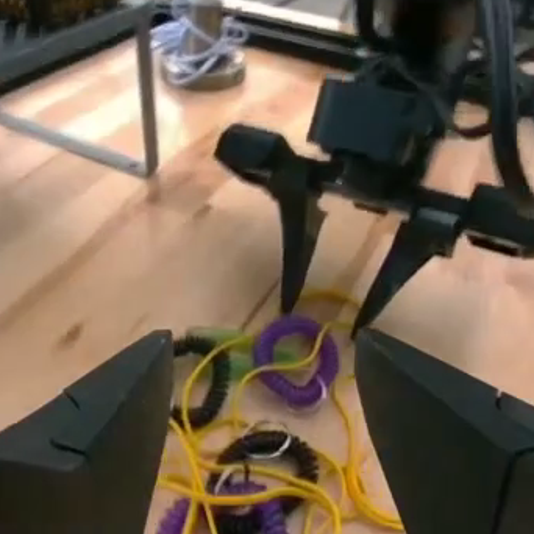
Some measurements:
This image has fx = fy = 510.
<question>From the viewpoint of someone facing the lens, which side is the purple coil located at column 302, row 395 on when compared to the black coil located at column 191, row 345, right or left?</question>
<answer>Left</answer>
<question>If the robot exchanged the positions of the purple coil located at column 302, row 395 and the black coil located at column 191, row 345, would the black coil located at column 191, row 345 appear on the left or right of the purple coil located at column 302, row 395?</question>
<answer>Right</answer>
